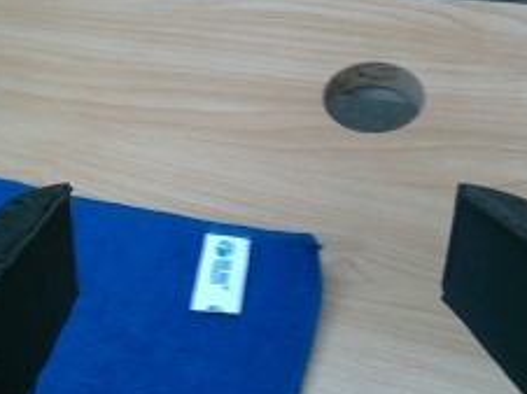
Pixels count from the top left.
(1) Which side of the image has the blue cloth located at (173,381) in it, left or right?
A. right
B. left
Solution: B
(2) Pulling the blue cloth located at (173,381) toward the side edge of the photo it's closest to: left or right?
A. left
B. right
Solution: A
